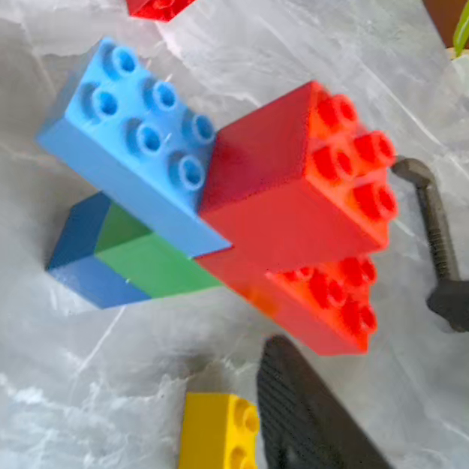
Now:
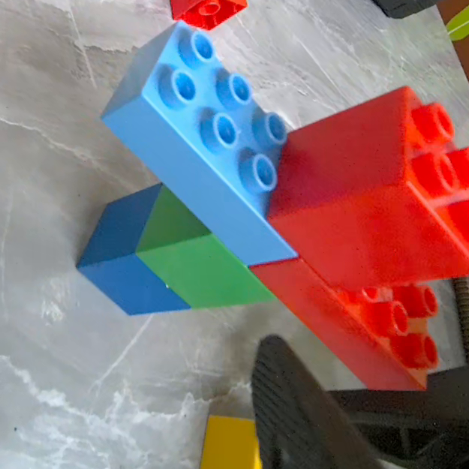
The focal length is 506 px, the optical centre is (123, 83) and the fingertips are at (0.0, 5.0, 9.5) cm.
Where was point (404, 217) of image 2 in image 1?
[312, 206]
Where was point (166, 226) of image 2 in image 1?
[116, 228]
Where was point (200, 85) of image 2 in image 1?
[124, 99]
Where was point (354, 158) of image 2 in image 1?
[268, 153]
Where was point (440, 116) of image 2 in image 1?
[342, 107]
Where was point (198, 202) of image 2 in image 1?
[135, 205]
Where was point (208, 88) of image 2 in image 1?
[135, 98]
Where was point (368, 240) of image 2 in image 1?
[286, 227]
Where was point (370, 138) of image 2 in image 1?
[282, 133]
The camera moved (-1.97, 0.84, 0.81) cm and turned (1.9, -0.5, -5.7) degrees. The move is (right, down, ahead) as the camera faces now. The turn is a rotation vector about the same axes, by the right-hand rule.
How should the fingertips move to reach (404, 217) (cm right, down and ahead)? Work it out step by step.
Match in image 1: (312, 206)
Lens distortion: small
Corrected for the turn = (312, 206) rotated by (-1.9, 0.5, 5.7) degrees = (305, 243)
Parallax in x = 305 − 404 = -99 px
Pixels from centre = 305 − 123 = 182 px
Depth = (focal length × move right − pixels from centre × move ahead) ÷ parallax = (506 × (-1.97) − 182 × 0.81) ÷ (-99) = (-996.82 − 147.42) ÷ (-99) = -1144.24 ÷ (-99) = 11.6 cm
Right of the camera = (x − centre x) × depth ÷ focal length = (404 − 123) × 11.6 ÷ 506 = 6.4 cm
Down from the camera = (y − centre y) × depth ÷ focal length = (217 − 83) × 11.6 ÷ 506 = 3.1 cm
From the fingertips = (right, down, depth) − fingertips = (6.4, 3.1, 11.6) − (0.0, 5.0, 9.5) = (6.4, -1.9, 2.1) cm
Would the fingertips close on that exact spot? no
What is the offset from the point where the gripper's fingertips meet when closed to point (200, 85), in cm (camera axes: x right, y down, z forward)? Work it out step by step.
Match in image 1: (124, 99)
Lens distortion: small
Corrected for the turn = (124, 99) rotated by (-1.9, 0.5, 5.7) degrees = (126, 116)
Parallax in x = 126 − 200 = -74 px
Pixels from centre = 126 − 123 = 3 px
Depth = (focal length × move right − pixels from centre × move ahead) ÷ parallax = (506 × (-1.97) − 3 × 0.81) ÷ (-74) = (-996.82 − 2.43) ÷ (-74) = -999.25 ÷ (-74) = 13.5 cm
Right of the camera = (x − centre x) × depth ÷ focal length = (200 − 123) × 13.5 ÷ 506 = 2.1 cm
Down from the camera = (y − centre y) × depth ÷ focal length = (85 − 83) × 13.5 ÷ 506 = 0.1 cm
From the fingertips = (right, down, depth) − fingertips = (2.1, 0.1, 13.5) − (0.0, 5.0, 9.5) = (2.1, -4.9, 4.0) cm
Would the fingertips close on that exact spot? no
